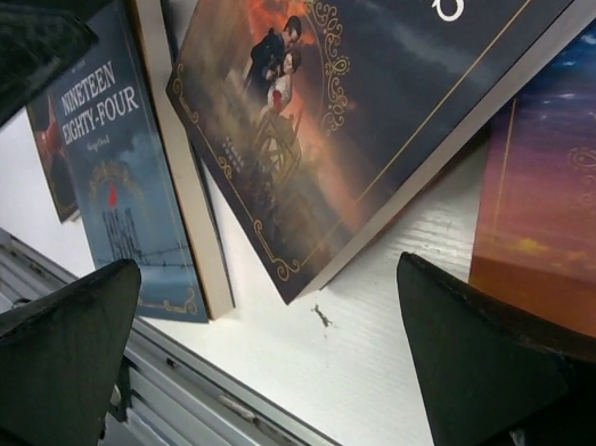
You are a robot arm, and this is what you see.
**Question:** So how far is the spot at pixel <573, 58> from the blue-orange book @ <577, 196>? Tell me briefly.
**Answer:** About 3.6 cm apart.

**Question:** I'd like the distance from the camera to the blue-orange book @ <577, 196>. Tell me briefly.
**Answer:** About 12.0 cm.

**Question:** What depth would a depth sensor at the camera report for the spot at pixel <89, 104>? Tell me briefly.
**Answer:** 28.4 cm or so.

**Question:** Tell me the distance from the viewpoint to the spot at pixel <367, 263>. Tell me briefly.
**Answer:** It's roughly 20.1 cm from the lens.

